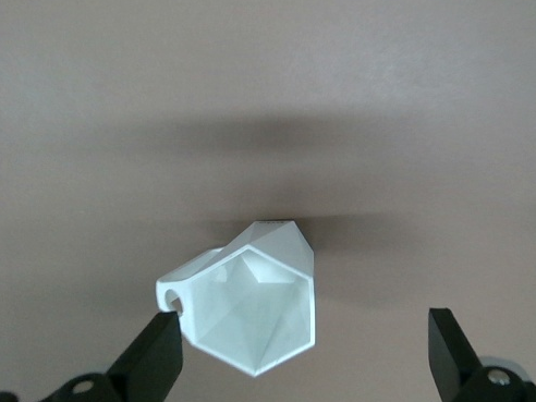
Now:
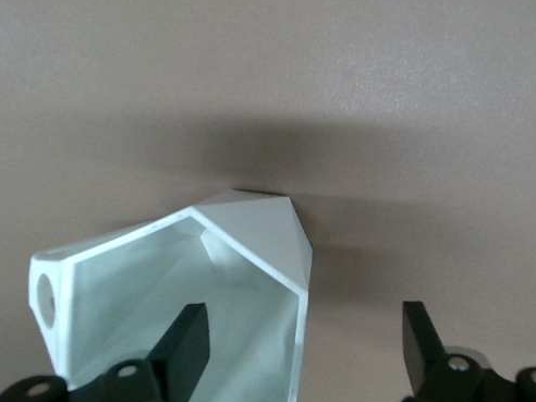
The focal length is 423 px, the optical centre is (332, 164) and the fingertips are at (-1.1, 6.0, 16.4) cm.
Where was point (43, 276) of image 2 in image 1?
[170, 290]
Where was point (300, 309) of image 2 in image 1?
[310, 287]
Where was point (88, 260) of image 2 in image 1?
[197, 280]
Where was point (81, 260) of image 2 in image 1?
[193, 280]
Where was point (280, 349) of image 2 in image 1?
[300, 313]
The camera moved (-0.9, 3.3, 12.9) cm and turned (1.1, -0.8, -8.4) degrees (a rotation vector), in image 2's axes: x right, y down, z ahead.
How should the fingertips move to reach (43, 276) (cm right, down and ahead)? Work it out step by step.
In image 1: (170, 290)
Lens distortion: small
With the camera's turn undone = (170, 290) rotated by (-1.1, 0.8, 8.4) degrees = (159, 273)
Shift in x = 159 - 43 = 116 px
Pixels from centre = 159 - 332 = -173 px
Depth = (focal length * move right - pixels from centre * move ahead) / shift = (423 * (-0.9) - (-173) * 12.9) / 116 = (-380.7 - (-2231.7)) / 116 = 1851 / 116 = 16.0 cm
Right of the camera ≈ -11.1 cm
Down from the camera ≈ 4.3 cm
Offset = (right, down, depth) - fingertips = (-11.1, 4.3, 16.0) - (-1.1, 6.0, 16.4) = (-10.0, -1.7, -0.4) cm
If I closed now, would that point be between the fingertips? no
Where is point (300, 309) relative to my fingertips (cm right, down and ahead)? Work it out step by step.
In image 1: (310, 287)
Lens distortion: small, but the parallax is too slight for a reliable depth
Depth ≈ 13.4 cm
Right of the camera = (x - centre x) * depth / focal length = (300 - 332) * 13.4 / 423 = -1.0 cm
Down from the camera = (y - centre y) * depth / focal length = (309 - 164) * 13.4 / 423 = 4.6 cm
Offset = (right, down, depth) - fingertips = (-1.0, 4.6, 13.4) - (-1.1, 6.0, 16.4) = (0.1, -1.4, -3.0) cm
If I closed now, would that point be between the fingertips? maybe
